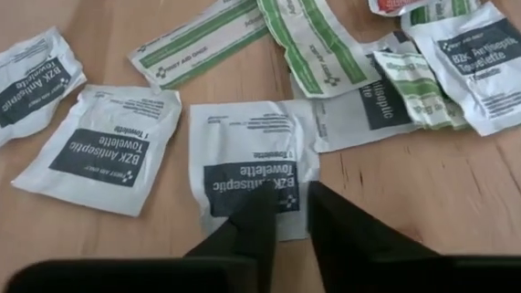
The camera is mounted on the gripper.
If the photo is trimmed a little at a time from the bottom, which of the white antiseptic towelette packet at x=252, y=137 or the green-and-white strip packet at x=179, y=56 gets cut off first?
The white antiseptic towelette packet
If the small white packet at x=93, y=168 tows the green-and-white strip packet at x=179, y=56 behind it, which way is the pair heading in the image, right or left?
Left
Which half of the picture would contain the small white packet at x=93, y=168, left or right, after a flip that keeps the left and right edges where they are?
Left
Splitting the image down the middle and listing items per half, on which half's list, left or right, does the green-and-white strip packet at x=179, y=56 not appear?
Right
